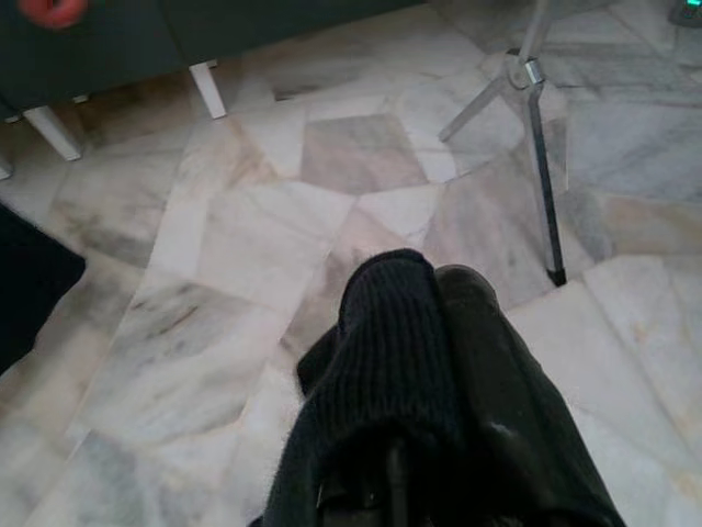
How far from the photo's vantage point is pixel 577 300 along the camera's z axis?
31.21 inches

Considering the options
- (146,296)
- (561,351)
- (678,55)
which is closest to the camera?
(561,351)

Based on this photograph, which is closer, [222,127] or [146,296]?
[146,296]

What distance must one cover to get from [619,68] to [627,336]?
0.722m

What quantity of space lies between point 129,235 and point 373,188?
22.06 inches

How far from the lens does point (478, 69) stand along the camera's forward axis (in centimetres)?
115.3

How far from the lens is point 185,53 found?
906mm

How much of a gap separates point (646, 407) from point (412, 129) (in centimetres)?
73.4

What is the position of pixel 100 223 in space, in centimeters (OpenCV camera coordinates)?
(-58.7, -7.9, 102.4)

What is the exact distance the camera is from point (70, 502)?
70.8 cm

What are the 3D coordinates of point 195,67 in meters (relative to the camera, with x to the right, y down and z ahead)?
(-0.363, -0.441, 1.022)

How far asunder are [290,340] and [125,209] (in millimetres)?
549

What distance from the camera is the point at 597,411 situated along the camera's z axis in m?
0.691

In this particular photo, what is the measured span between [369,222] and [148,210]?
52.2 cm

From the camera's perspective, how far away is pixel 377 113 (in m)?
1.110

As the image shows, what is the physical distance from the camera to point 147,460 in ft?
2.385

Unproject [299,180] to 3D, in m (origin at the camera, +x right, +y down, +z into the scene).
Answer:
(-0.119, -0.177, 1.020)

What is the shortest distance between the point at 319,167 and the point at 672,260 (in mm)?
740

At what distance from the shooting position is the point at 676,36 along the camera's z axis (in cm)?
113.2

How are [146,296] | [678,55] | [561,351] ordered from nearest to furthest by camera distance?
1. [561,351]
2. [146,296]
3. [678,55]

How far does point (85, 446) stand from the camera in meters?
0.755

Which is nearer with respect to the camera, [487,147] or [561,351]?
[561,351]
